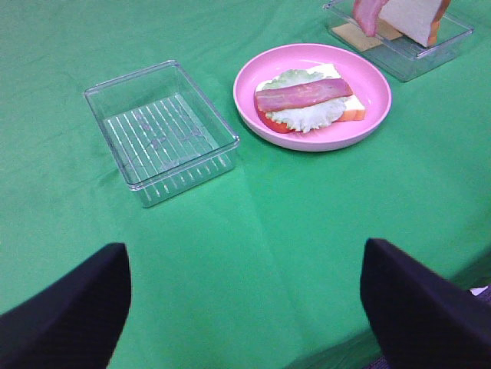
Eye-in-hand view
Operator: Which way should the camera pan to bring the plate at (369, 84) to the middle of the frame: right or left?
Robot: Right.
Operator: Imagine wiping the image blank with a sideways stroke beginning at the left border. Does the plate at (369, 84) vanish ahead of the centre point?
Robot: No.
